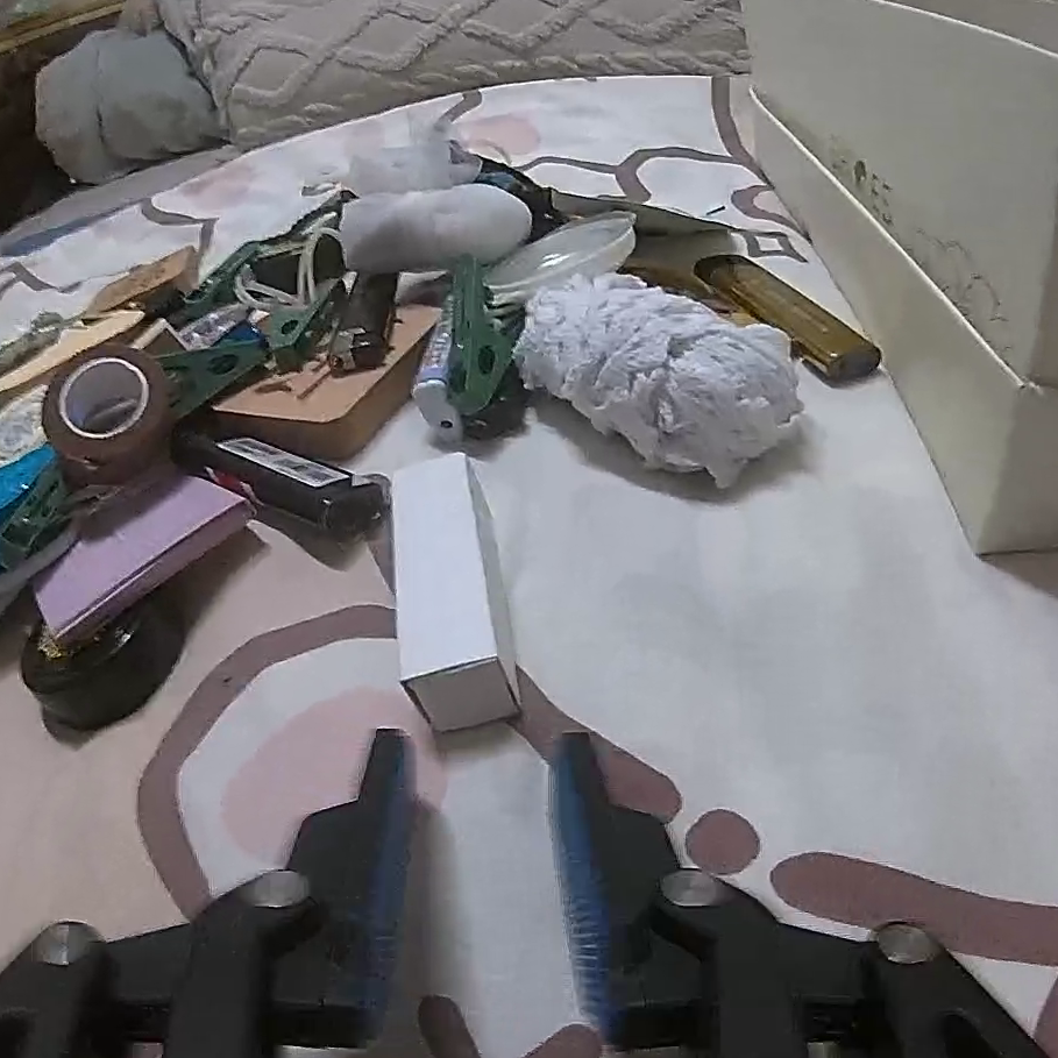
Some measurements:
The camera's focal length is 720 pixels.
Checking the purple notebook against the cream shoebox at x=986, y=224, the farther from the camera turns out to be the purple notebook.
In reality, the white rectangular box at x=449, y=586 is 2.1 centimeters wide.
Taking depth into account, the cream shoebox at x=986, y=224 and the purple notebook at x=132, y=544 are 22.9 centimeters apart.
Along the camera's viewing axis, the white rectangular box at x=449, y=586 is 14.3 centimeters out.
